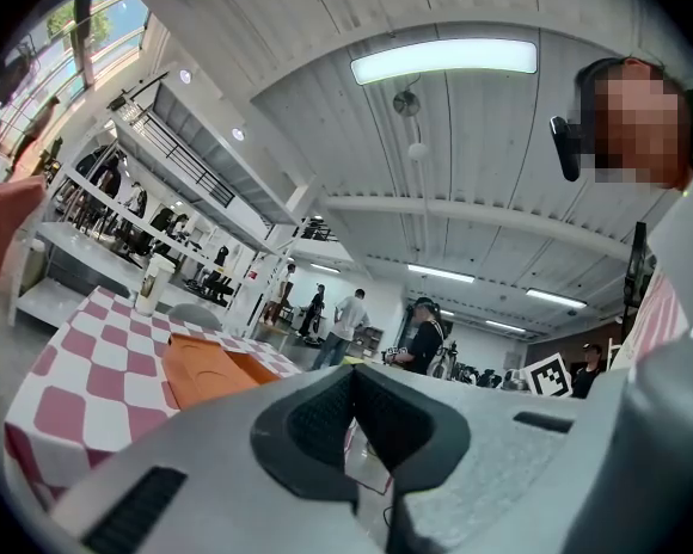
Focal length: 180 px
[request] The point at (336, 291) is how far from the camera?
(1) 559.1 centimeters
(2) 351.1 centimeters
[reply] (1) 559.1 centimeters
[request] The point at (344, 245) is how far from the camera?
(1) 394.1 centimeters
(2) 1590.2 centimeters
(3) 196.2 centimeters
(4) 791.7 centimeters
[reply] (1) 394.1 centimeters
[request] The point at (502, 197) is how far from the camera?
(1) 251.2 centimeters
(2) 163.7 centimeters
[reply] (2) 163.7 centimeters
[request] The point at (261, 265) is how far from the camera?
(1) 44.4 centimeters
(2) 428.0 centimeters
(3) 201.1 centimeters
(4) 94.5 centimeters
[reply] (3) 201.1 centimeters
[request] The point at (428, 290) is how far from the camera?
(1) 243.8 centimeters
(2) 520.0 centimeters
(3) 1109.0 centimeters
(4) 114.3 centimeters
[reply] (2) 520.0 centimeters
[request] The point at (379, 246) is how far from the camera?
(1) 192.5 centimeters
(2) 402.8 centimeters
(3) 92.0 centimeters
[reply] (2) 402.8 centimeters
